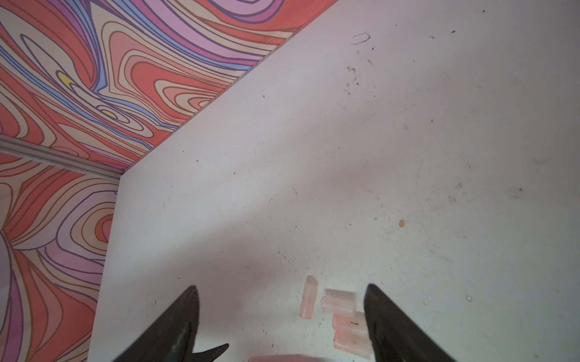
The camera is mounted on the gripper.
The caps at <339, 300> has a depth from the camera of 9.1 in.
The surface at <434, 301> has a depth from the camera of 7.6 in.
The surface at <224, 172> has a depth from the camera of 16.5 in.
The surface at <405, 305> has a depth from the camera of 8.0 in.
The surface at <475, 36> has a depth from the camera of 9.2 in.
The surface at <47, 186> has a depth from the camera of 24.2 in.
